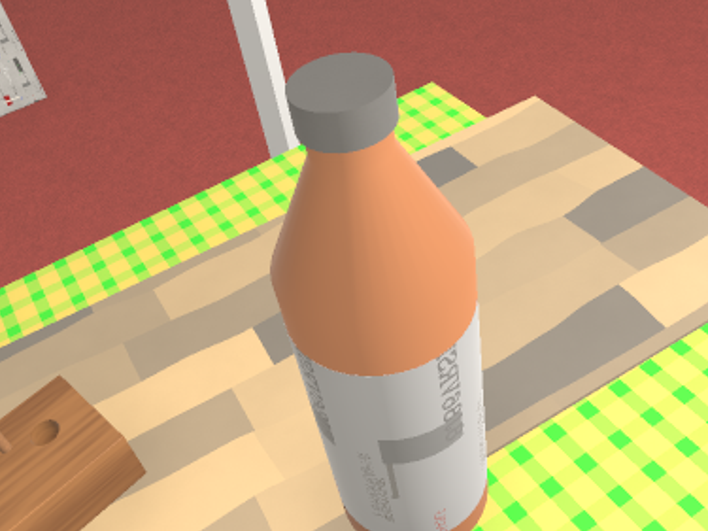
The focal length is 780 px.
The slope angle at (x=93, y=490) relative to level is 90°.
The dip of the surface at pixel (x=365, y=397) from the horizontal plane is 90°.
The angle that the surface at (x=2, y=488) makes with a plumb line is 90°.
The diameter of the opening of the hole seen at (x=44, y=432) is 1.5 cm.
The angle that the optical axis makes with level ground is 44°.
